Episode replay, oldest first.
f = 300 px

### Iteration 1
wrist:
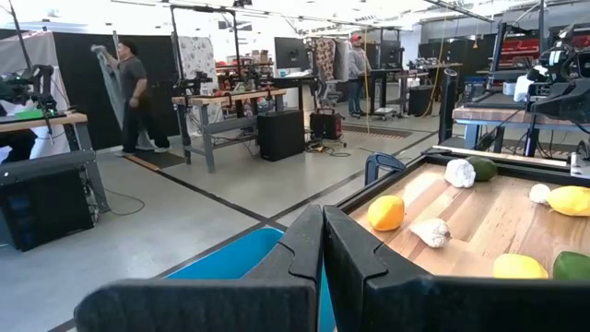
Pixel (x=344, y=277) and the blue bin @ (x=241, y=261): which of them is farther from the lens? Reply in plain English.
That's the blue bin @ (x=241, y=261).
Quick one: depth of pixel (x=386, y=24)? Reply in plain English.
517 centimeters.
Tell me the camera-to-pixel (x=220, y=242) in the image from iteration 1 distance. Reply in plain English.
About 212 centimeters.
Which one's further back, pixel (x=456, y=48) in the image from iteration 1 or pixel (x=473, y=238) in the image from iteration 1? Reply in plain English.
The farther one is pixel (x=456, y=48) in the image from iteration 1.

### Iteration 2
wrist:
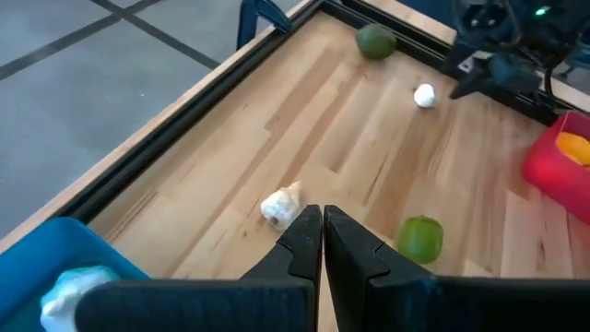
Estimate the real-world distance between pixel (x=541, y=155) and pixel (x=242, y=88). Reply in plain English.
44 centimeters

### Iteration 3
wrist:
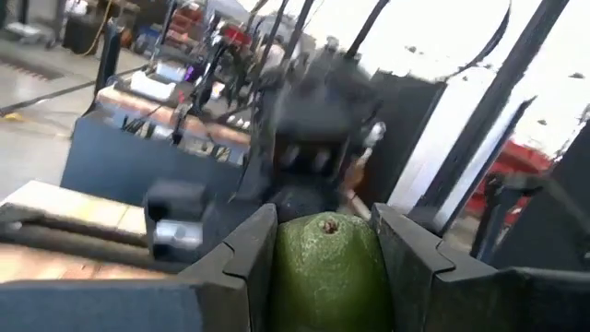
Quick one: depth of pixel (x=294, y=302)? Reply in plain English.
Its depth is about 8 centimeters.
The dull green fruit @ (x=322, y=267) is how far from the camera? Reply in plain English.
The camera is 8 centimeters from the dull green fruit @ (x=322, y=267).
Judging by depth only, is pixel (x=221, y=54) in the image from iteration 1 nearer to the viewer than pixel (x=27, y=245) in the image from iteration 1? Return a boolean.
false
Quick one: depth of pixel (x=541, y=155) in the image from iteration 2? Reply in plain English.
Looks like 43 centimeters.
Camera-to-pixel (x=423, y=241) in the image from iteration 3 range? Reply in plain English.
Its depth is about 7 centimeters.
